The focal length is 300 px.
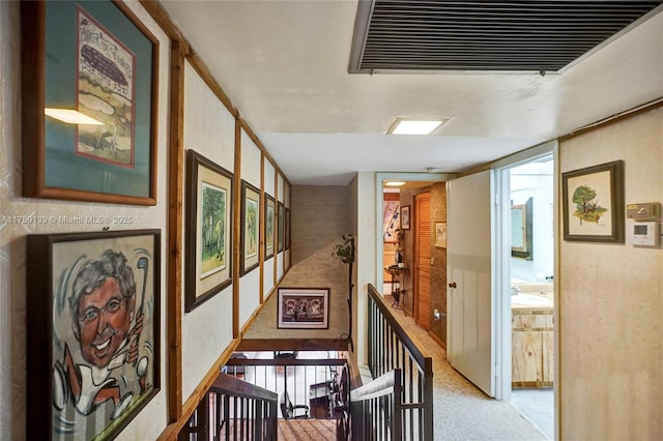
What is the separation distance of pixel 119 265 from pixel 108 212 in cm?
12

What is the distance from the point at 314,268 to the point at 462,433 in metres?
2.93

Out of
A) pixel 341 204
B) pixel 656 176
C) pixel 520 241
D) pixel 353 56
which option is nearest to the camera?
pixel 353 56

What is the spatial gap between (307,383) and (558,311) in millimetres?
5237

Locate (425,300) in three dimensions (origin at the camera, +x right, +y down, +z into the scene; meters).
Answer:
(1.49, 1.28, 4.75)

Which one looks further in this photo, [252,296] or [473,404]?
[473,404]

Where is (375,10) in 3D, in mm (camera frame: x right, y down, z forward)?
(119, -569, 808)

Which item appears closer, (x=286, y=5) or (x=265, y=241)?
(x=286, y=5)

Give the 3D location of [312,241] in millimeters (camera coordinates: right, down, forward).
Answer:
(-314, 348, 4879)

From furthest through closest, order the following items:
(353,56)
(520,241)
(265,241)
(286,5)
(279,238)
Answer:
(520,241), (279,238), (265,241), (353,56), (286,5)

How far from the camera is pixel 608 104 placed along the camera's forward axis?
4.94 feet

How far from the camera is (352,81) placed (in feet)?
3.98

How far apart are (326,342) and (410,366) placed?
11.2ft

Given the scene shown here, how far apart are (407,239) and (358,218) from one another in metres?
2.48

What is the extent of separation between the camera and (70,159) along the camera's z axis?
0.52 meters

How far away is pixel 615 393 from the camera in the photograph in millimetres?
1743

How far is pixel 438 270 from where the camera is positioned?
165 inches

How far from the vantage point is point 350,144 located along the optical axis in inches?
91.5

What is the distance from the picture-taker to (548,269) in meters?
3.81

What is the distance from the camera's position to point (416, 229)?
5.16 m

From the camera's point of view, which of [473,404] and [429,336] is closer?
[473,404]

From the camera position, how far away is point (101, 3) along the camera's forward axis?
1.93 feet

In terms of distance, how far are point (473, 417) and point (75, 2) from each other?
345 centimetres
